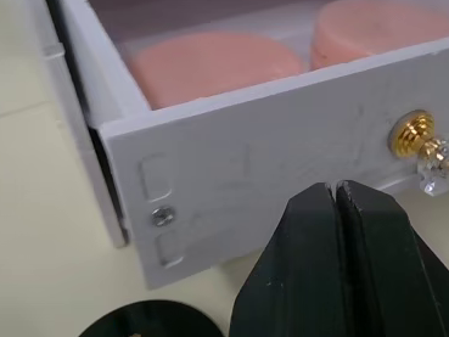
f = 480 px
Find the depth of the gold knob. In cm, please.
Answer:
About 12.7 centimetres
The length of the gold knob is what, in cm?
Answer:
About 1.5 centimetres
